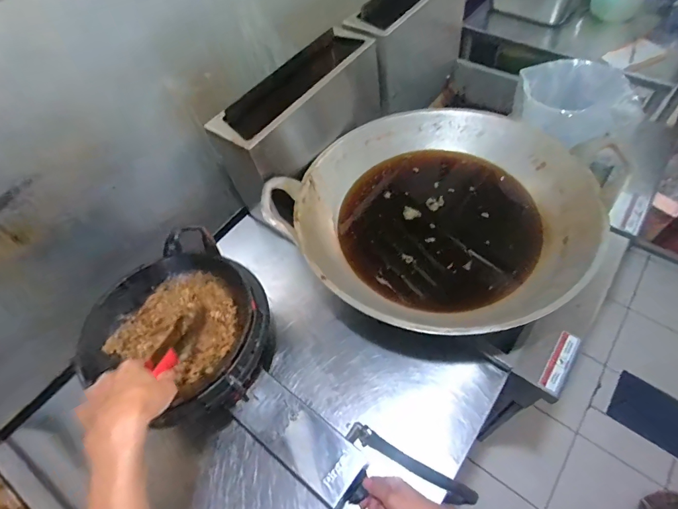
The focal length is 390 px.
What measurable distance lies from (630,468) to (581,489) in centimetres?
19.0

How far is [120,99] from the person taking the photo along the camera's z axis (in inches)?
32.29

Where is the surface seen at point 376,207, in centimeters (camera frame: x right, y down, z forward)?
(8.8, -10.6, 88.0)

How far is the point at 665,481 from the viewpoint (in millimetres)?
1293

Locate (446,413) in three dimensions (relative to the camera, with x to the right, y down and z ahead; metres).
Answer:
(0.195, 0.285, 0.686)

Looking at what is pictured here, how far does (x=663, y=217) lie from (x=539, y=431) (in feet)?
3.31

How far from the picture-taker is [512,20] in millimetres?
1473

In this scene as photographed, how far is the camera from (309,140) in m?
1.13

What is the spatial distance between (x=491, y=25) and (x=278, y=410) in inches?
65.56

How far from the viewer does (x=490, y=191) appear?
0.85m

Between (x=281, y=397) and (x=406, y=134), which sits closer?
(x=281, y=397)

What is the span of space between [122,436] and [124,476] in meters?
0.04

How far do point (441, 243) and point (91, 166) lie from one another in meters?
0.74

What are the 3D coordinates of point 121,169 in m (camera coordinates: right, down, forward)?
(-0.467, -0.185, 0.886)

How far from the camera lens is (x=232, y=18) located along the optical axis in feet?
2.81

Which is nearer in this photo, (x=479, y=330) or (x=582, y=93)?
(x=479, y=330)

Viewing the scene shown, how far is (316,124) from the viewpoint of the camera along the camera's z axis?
109.4cm

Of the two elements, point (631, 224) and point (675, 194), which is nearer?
point (631, 224)

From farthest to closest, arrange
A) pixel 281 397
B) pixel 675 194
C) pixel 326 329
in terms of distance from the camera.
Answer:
pixel 675 194
pixel 326 329
pixel 281 397

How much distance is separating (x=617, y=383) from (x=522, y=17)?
4.811ft

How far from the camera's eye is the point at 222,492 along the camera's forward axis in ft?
2.21

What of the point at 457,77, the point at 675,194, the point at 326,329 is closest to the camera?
the point at 326,329

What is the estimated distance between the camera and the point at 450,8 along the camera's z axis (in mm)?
1117
